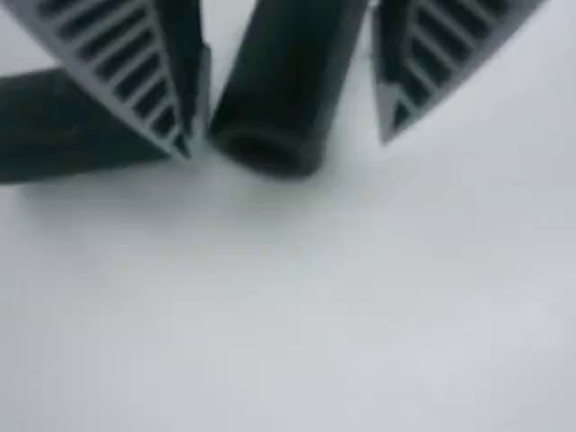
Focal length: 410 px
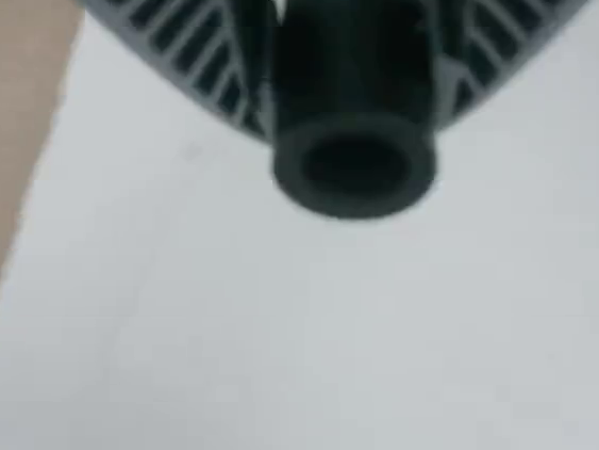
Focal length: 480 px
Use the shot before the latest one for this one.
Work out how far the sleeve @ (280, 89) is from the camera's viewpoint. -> Somewhere near 0.11 meters.
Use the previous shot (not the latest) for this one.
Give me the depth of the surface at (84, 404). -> Somewhere near 0.17 meters.
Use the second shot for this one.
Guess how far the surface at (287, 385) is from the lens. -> Roughly 0.27 meters from the viewpoint.
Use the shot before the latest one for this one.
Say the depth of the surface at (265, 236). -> Somewhere near 0.15 meters.
